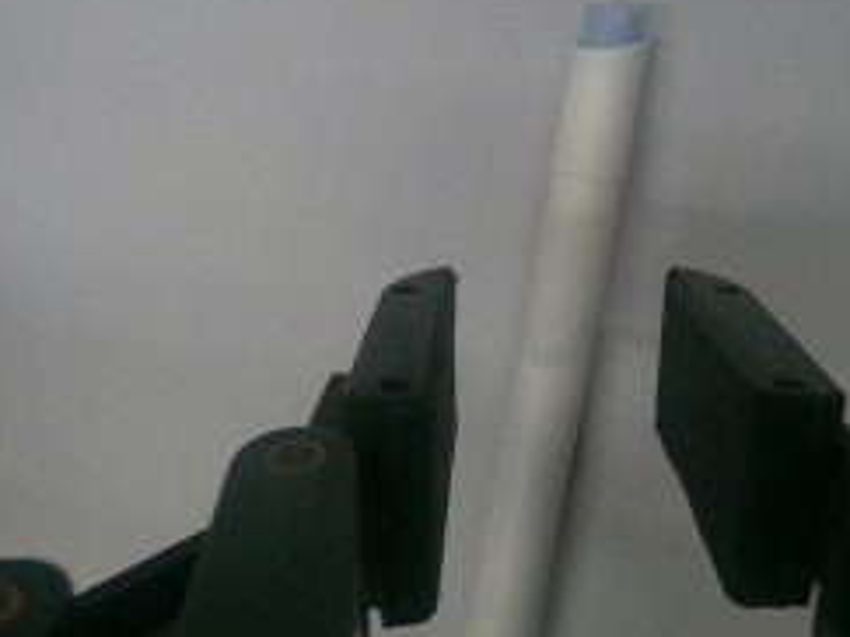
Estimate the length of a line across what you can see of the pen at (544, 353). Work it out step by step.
Actual size: about 1.3 cm
Edge pixels: (519, 348), (591, 362)
Apparent size = sqrt((591 - 519)^2 + (362 - 348)^2) = 73 px
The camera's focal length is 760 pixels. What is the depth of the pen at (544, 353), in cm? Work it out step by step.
Depth = focal length * actual size / apparent size = 760 * 1.3 / 73 = 13.5 cm
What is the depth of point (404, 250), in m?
0.147
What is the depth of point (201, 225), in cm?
16.2
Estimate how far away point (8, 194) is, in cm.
17.8
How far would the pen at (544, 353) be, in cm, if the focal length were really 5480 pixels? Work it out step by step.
Depth = focal length * actual size / apparent size = 5480 * 1.3 / 73 = 97.6 cm
